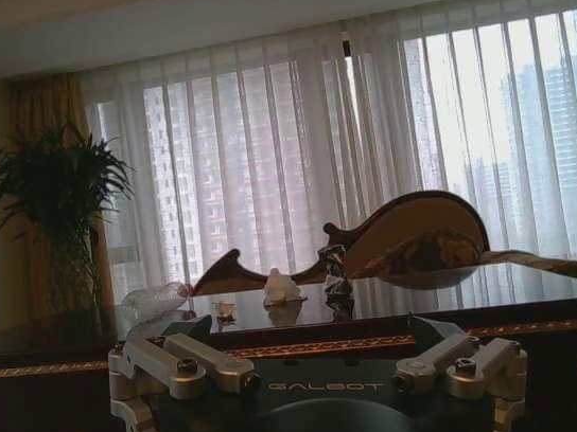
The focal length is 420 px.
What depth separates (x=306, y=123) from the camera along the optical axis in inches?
113.77

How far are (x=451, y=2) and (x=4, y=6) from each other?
2.677m

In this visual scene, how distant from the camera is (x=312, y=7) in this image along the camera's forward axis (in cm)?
249.1

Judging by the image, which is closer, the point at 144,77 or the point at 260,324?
the point at 260,324

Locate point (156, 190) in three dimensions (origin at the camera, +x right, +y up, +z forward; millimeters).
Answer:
(-956, 189, 3030)

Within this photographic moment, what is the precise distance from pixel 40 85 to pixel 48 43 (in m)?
0.645

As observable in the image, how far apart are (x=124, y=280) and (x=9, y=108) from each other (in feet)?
4.939

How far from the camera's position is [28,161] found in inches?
88.05

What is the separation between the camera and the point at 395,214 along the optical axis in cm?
219.5

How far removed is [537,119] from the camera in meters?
2.681

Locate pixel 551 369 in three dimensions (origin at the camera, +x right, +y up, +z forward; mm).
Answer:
(350, -205, 540)

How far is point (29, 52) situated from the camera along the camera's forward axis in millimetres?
2556

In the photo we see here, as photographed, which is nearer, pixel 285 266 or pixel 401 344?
pixel 401 344

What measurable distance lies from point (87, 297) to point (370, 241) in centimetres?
163.1

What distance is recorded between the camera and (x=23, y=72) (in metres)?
2.864

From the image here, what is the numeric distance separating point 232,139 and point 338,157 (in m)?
0.757

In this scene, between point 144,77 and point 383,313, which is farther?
point 144,77

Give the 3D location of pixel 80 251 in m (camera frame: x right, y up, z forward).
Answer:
(-1.179, -0.201, 2.346)

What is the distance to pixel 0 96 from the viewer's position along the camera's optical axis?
2993 millimetres

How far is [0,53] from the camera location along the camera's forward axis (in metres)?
2.518

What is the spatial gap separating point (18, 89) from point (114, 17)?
4.164ft
